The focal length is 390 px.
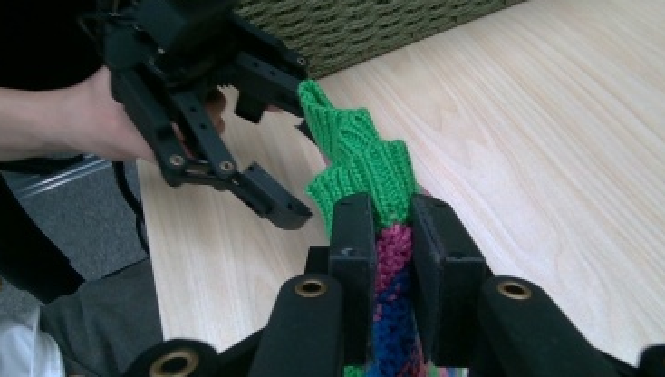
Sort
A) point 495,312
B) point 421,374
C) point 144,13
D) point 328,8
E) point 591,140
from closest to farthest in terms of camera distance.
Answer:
1. point 495,312
2. point 421,374
3. point 144,13
4. point 591,140
5. point 328,8

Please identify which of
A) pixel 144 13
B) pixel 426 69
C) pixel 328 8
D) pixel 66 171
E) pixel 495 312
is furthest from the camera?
pixel 66 171

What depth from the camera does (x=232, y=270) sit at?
270 mm

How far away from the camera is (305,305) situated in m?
0.065

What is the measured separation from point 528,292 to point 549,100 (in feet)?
0.947

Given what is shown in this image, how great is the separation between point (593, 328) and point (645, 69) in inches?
8.79

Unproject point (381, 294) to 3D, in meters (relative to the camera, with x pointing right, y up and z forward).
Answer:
(0.012, -0.025, 0.093)

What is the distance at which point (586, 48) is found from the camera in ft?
1.076

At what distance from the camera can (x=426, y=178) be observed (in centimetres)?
28.5

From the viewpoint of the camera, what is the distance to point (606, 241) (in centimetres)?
23.6

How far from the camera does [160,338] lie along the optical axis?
0.355m

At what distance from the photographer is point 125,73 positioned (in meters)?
0.194

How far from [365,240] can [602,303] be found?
211 millimetres

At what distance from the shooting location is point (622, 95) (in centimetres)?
29.5

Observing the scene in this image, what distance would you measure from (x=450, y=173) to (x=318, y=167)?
10.0 cm

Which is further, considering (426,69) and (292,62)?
(426,69)

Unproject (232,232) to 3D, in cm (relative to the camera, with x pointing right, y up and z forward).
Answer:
(-7.2, -3.2, 28.7)

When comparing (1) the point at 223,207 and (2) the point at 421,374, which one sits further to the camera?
(1) the point at 223,207

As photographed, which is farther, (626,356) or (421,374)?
(626,356)

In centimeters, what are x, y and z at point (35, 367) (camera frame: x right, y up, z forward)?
(-23.9, -14.4, 32.1)

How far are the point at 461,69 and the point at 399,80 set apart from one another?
2.13 inches

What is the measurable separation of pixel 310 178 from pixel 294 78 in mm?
91

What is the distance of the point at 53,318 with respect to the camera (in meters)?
0.375
